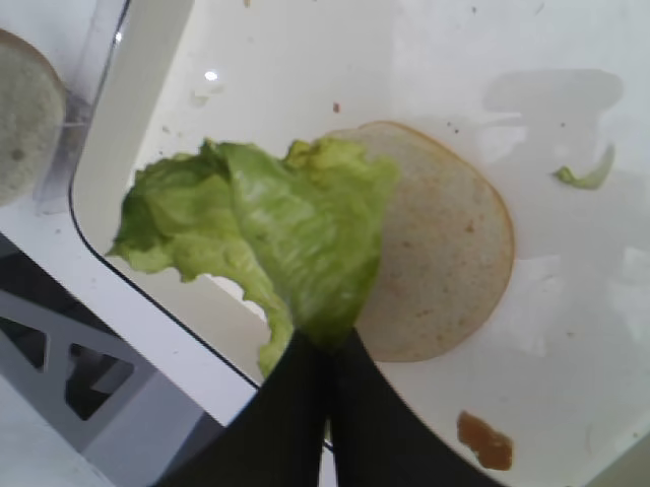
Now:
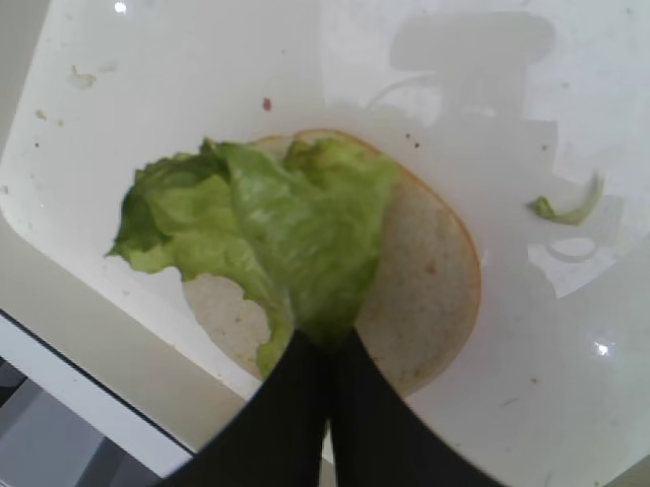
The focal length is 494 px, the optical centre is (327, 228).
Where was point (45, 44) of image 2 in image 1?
[172, 75]
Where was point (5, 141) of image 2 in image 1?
[138, 151]
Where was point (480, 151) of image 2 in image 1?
[508, 131]
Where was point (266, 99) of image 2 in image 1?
[336, 104]
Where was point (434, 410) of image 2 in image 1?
[482, 366]
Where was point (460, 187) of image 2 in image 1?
[493, 162]
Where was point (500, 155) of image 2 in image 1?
[524, 133]
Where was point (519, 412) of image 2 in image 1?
[559, 365]
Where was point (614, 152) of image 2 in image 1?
[621, 124]
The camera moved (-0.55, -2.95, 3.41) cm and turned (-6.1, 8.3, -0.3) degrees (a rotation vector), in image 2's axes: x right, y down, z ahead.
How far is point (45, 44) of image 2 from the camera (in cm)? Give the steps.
Match in image 1: (172, 75)
Lens distortion: small
Corrected for the turn = (172, 75) rotated by (6.1, -8.3, 0.3) degrees = (81, 3)
Shift in y = 3 − 44 = -41 px
Pixels from centre = 3 − 228 = -225 px
Depth = (focal length × move down − pixels from centre × move ahead) ÷ shift = (494 × (-2.95) − (-225) × 3.41) ÷ (-41) = (-1457.3 − (-767.25)) ÷ (-41) = -690.05 ÷ (-41) = 16.8 cm
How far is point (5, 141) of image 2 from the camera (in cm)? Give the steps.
Match in image 1: (138, 151)
Lens distortion: small
Corrected for the turn = (138, 151) rotated by (6.1, -8.3, 0.3) degrees = (45, 87)
Shift in y = 87 − 141 = -54 px
Pixels from centre = 87 − 228 = -141 px
Depth = (focal length × move down − pixels from centre × move ahead) ÷ shift = (494 × (-2.95) − (-141) × 3.41) ÷ (-54) = (-1457.3 − (-480.81)) ÷ (-54) = -976.49 ÷ (-54) = 18.1 cm
